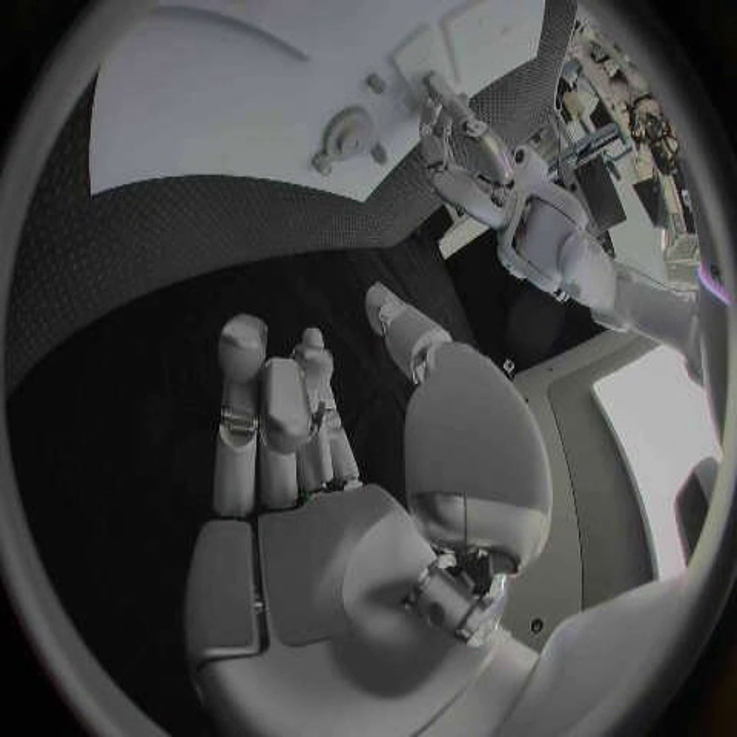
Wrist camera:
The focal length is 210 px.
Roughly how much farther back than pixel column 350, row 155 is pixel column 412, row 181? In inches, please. About 7.2 inches.
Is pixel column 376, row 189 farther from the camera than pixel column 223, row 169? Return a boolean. true
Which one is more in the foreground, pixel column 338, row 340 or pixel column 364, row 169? The closer one is pixel column 364, row 169.
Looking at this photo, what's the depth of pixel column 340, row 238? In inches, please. Depth: 17.3 inches.
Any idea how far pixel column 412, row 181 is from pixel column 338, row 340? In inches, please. Close to 19.8 inches.
